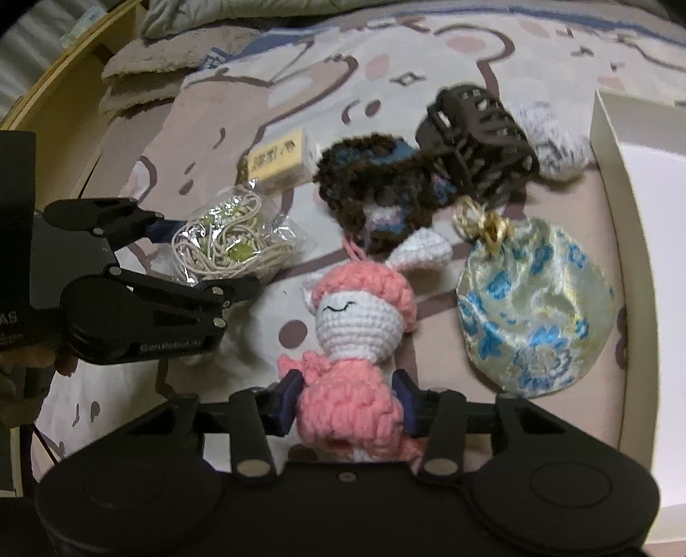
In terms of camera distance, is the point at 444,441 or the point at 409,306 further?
the point at 409,306

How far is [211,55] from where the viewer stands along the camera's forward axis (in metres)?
0.433

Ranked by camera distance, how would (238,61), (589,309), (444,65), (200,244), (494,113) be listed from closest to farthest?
(589,309)
(494,113)
(200,244)
(444,65)
(238,61)

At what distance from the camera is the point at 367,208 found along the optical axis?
7.10 inches

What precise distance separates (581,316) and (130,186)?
0.532m

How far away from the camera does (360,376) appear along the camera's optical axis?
0.405ft

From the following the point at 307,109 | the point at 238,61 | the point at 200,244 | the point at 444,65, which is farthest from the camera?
the point at 238,61

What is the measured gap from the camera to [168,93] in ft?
1.658

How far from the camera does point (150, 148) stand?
389 mm

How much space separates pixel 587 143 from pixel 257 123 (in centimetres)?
34.6

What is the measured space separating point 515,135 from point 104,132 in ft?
3.183

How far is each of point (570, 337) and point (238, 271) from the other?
200 millimetres

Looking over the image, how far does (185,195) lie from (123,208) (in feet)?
0.556

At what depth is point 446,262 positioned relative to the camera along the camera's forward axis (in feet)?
0.508

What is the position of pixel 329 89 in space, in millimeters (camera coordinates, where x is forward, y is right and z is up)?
(299, -23, 230)

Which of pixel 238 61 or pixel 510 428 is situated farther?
pixel 238 61

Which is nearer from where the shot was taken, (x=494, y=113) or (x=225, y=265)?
(x=494, y=113)

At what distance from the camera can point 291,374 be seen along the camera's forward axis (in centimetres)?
12.6

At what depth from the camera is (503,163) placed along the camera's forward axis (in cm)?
16.3

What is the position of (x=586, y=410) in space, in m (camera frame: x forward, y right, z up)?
(0.128, 0.125, -0.059)

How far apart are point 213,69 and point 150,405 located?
0.511m

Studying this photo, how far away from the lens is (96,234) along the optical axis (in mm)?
145

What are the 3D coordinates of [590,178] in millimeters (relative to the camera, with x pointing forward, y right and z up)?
(168, 171, 86)
